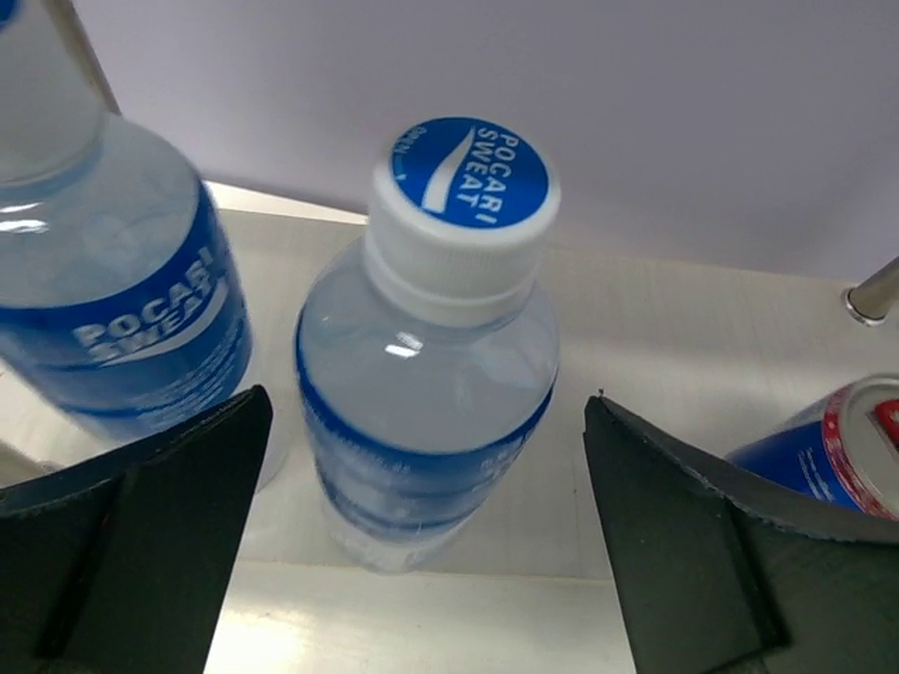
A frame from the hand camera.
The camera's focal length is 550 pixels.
<question>After going 11 cm forward, am I still short of the shelf post seen at (873,292)? Reply YES or NO.</question>
<answer>YES</answer>
<question>blue-red can visible? Reply YES or NO.</question>
<answer>YES</answer>
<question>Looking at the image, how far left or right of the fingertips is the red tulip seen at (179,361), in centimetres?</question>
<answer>not found</answer>
